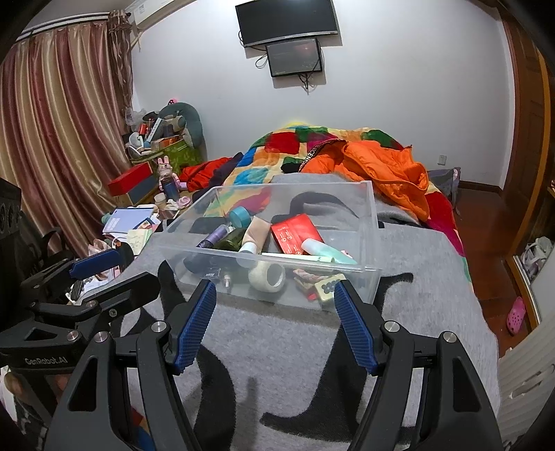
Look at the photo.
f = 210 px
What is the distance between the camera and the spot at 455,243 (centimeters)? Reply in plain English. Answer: The spot at 455,243 has a depth from the camera of 45.5 cm.
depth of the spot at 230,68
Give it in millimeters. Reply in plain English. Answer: Looking through the camera, the spot at 230,68 is about 1401 mm away.
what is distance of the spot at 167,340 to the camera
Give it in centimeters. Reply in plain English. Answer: From where the picture was taken, the spot at 167,340 is about 7.0 cm away.
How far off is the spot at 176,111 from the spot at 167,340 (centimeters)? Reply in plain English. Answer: The straight-line distance between the spot at 167,340 and the spot at 176,111 is 212.5 cm.
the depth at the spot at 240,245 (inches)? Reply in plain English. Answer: Relative to the camera, the spot at 240,245 sits at a depth of 9.9 in.
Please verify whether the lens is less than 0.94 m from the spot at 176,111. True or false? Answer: false
